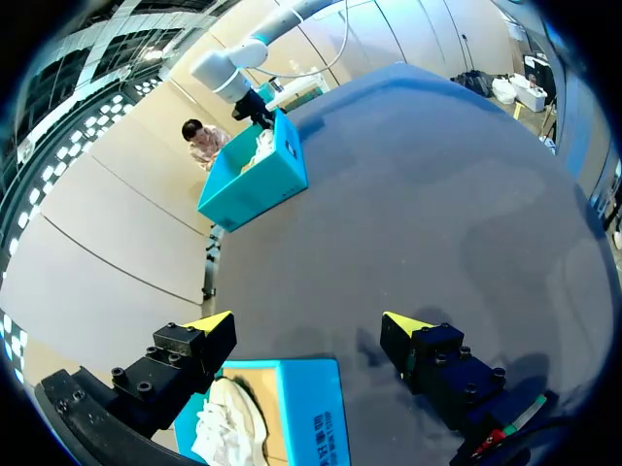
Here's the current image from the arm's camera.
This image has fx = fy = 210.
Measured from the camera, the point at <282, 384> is 6.8 in away.
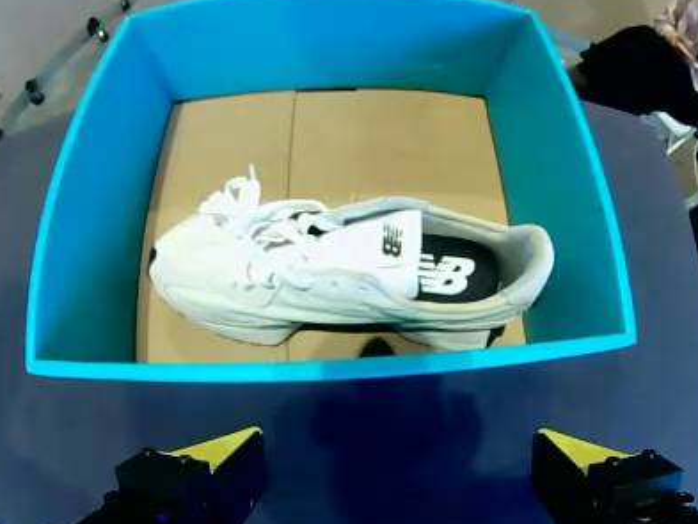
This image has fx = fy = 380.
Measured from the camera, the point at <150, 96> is 12.3 in away.
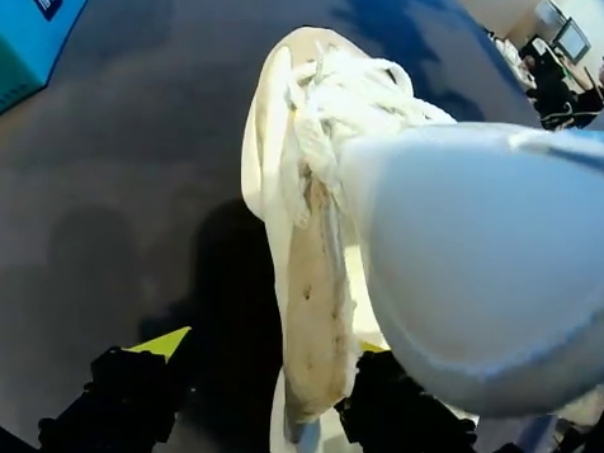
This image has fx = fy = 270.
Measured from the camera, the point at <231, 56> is 7.4 in away.
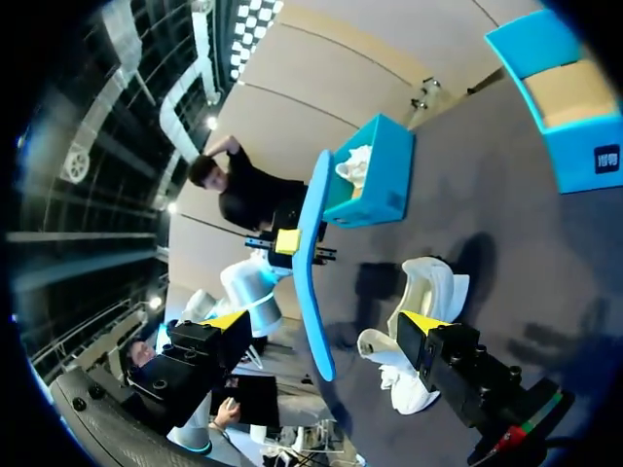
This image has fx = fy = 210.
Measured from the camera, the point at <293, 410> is 33.8 in away.
